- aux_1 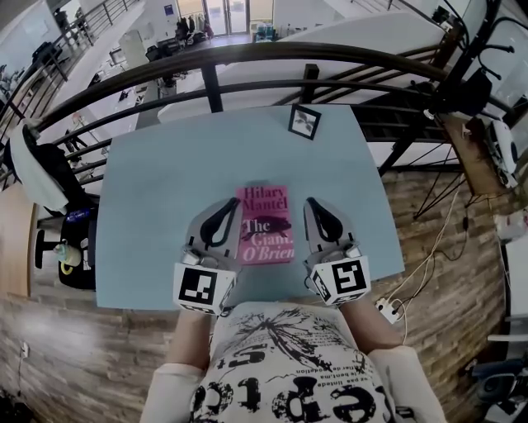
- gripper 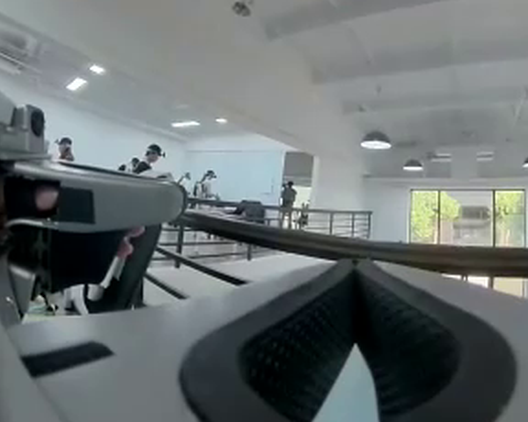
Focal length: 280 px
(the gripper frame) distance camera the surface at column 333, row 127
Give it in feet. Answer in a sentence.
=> The surface at column 333, row 127 sits about 18.9 feet away.
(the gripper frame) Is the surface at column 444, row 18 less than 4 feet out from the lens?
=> no
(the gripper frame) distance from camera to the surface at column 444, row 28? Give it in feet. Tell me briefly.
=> Maybe 8.9 feet.
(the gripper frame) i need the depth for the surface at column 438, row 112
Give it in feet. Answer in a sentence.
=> The camera is 15.4 feet from the surface at column 438, row 112.
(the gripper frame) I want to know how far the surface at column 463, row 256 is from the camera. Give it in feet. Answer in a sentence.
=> The depth is 2.0 feet.
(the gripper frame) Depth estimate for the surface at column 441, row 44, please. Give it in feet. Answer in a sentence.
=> The surface at column 441, row 44 sits about 10.1 feet away.
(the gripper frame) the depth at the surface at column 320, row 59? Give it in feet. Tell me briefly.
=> Close to 14.4 feet.
